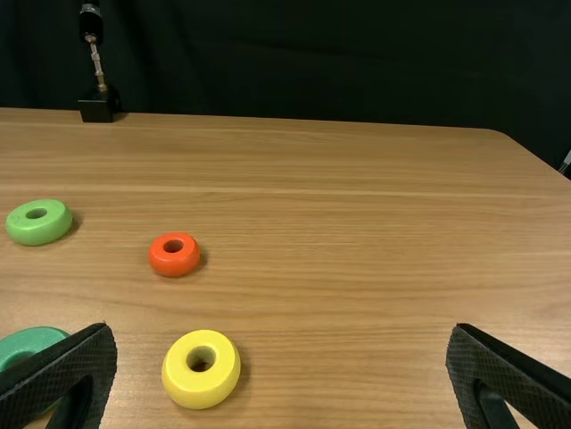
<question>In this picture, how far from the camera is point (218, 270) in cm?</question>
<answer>30.7cm</answer>
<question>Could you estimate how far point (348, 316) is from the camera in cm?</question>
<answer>27.7cm</answer>
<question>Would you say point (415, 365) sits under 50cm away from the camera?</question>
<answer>yes</answer>
